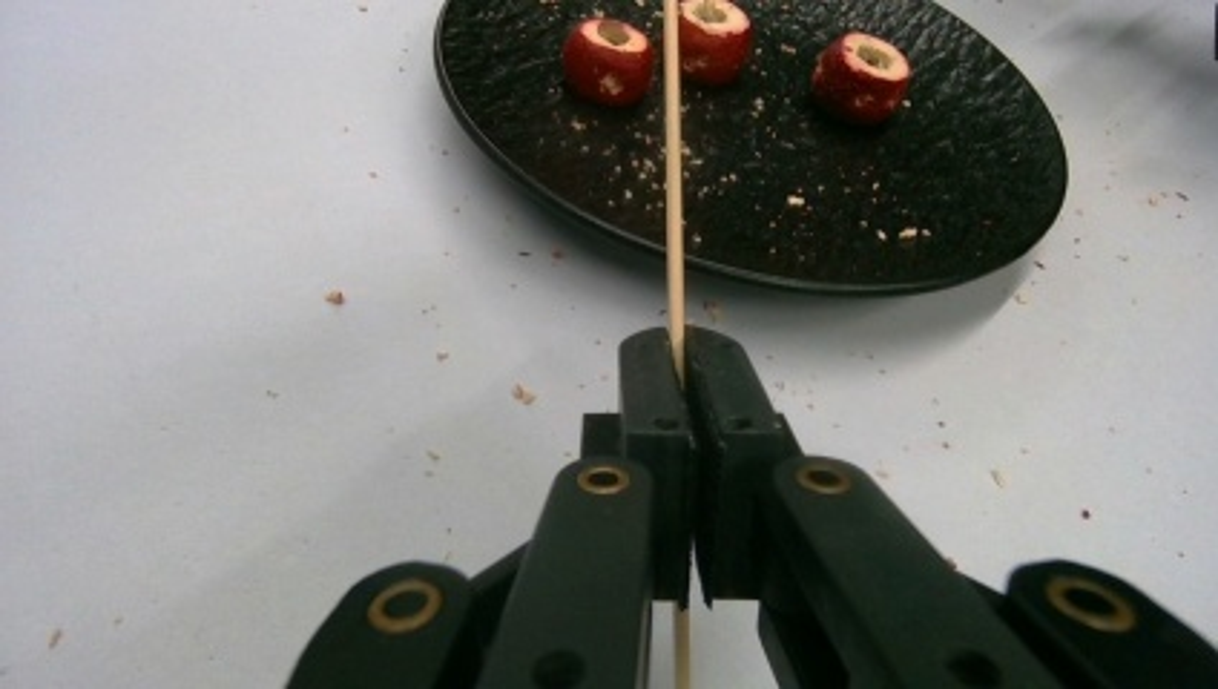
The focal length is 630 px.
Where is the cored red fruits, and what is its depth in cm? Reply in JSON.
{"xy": [860, 70], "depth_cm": 20.3}
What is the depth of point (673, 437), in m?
0.078
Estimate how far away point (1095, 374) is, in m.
0.176
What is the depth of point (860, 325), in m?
0.175
